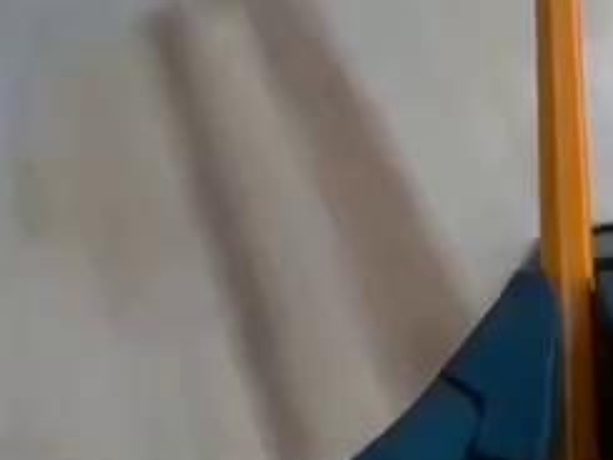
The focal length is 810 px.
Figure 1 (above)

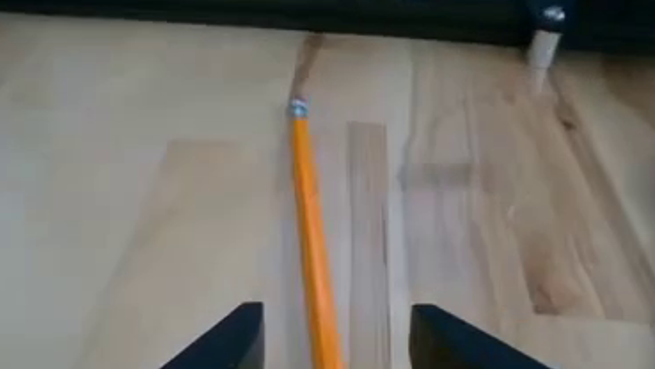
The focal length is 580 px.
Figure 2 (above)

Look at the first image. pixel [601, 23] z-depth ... 0.442 metres
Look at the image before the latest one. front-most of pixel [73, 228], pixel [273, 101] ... Pixel [73, 228]
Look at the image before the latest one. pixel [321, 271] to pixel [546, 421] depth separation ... 0.246 metres
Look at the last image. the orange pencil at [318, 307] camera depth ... 0.169 metres
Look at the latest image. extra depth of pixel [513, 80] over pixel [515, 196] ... 0.066 metres
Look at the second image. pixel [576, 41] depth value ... 0.303 metres
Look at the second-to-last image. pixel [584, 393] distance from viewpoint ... 0.088 metres
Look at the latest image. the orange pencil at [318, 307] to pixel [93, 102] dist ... 0.150 metres
